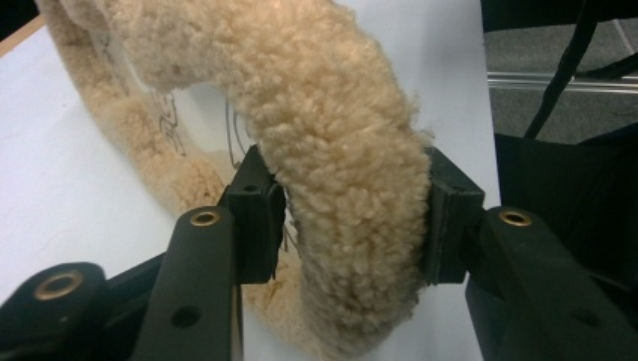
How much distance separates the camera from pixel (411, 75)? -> Approximately 24.0 cm.
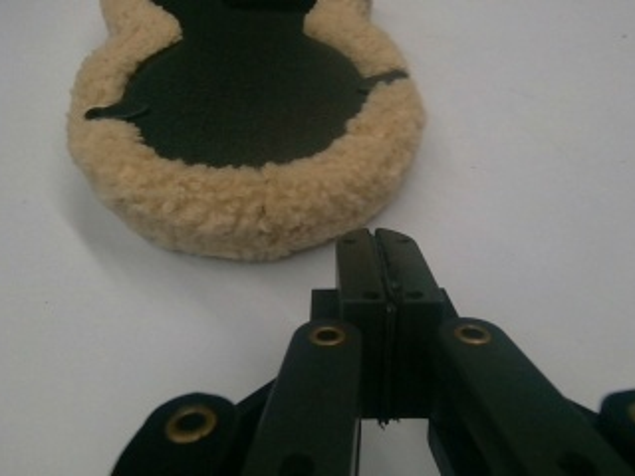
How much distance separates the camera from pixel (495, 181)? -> Approximately 17.0 cm.
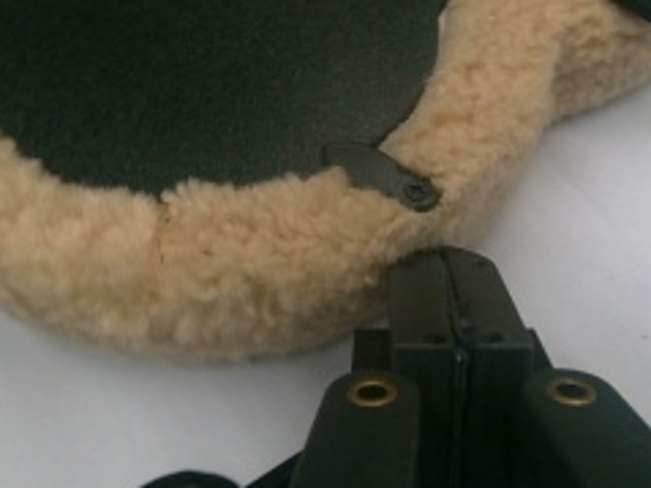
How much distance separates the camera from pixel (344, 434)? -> Approximately 6.2 cm.
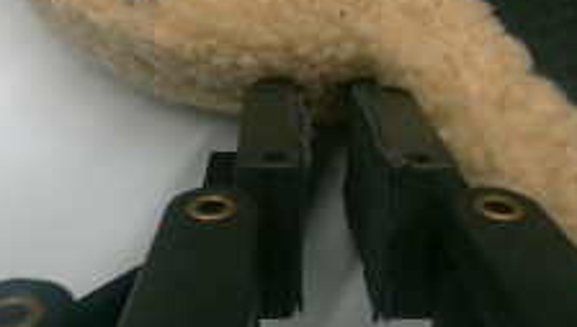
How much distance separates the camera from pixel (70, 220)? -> Approximately 10.7 cm.
